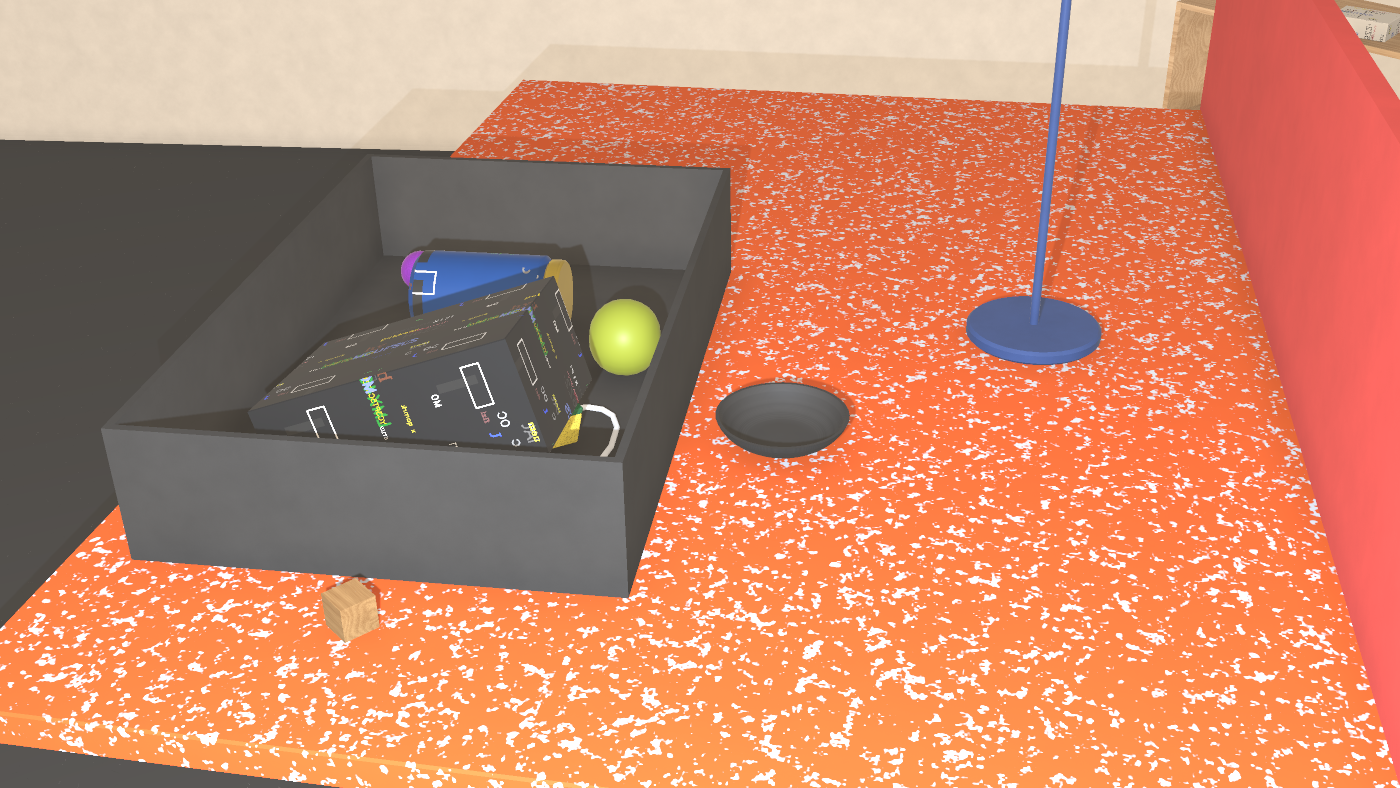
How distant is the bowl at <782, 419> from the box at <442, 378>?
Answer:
Around 1.2 feet
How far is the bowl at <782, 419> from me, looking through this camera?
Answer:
Around 4.5 feet
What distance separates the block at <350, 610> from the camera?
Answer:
Around 3.6 feet
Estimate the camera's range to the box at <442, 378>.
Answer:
Around 3.8 feet
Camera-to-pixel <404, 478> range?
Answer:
Around 3.7 feet
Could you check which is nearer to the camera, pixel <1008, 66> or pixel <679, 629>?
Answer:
Pixel <679, 629>
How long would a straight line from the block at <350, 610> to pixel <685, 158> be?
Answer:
Around 3.4 feet
